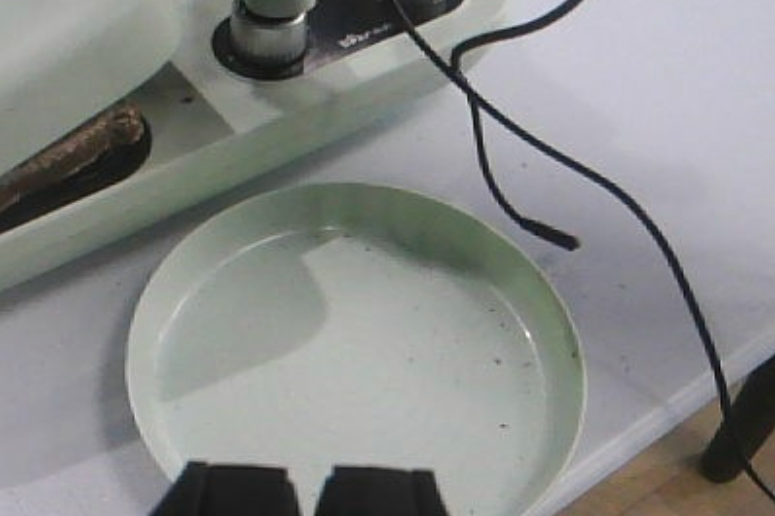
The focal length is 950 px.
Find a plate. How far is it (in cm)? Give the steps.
Location: (330, 326)
Edges: (135, 311), (583, 396)
Size in the image = √((583 - 135)² + (396 - 311)²) = 456 px
Real size ≈ 18.5 cm
Distance = focal length · real size / size in the image = 950 · 18.5 / 456 = 38.5 cm
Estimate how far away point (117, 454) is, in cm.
37.5
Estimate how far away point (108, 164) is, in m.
0.382
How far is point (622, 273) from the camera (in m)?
0.445
